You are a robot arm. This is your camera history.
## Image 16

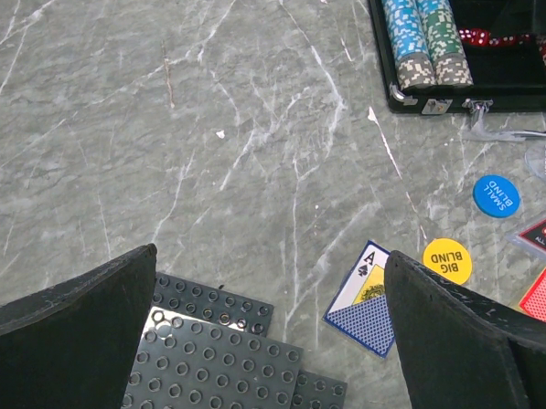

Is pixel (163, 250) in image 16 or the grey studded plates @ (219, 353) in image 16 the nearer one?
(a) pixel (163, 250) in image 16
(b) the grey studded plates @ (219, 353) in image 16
(b)

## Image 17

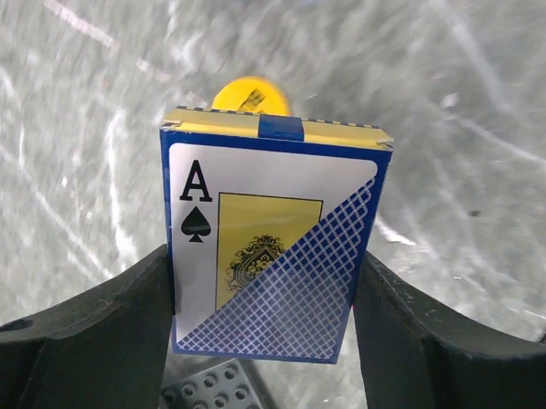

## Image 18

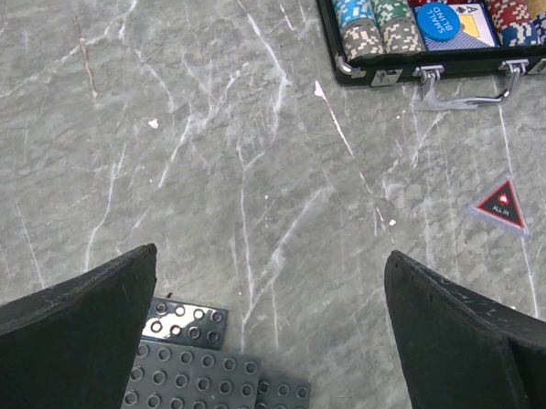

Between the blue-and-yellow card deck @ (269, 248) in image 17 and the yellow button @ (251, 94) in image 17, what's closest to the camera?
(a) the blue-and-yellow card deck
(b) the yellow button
(a)

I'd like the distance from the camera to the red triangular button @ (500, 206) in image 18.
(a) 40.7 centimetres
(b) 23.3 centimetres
(a)

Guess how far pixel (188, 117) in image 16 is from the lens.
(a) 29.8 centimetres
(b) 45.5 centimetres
(b)

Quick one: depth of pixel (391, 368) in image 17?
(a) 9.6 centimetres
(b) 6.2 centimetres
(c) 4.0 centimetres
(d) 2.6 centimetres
(a)

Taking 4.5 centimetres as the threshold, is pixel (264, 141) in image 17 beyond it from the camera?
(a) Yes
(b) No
(a)

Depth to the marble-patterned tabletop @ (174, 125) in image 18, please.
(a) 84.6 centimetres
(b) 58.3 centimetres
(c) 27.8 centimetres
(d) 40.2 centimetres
(d)

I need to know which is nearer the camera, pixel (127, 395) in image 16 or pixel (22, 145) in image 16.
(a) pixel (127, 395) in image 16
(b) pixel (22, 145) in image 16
(a)

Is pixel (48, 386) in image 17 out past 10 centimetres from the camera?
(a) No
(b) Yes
(a)

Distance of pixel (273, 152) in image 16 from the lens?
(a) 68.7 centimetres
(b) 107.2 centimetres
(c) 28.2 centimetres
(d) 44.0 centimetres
(d)

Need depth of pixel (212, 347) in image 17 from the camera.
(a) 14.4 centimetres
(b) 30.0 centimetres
(a)

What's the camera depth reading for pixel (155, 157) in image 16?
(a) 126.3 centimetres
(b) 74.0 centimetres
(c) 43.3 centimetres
(c)

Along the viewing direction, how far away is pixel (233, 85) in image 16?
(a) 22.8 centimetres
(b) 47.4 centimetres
(b)

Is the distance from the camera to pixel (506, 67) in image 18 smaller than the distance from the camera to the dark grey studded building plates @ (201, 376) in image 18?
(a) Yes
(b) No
(b)

